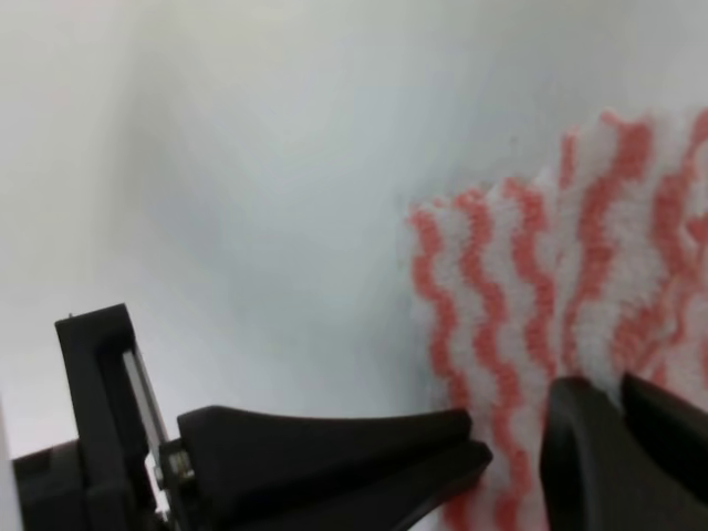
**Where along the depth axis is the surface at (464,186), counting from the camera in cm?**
The camera is 17.9 centimetres from the surface at (464,186).

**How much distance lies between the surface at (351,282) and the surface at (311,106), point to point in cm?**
That's roughly 5.5 centimetres.

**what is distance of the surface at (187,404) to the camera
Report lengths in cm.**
Depth: 22.9 centimetres.

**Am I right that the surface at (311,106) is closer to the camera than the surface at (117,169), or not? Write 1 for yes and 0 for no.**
1

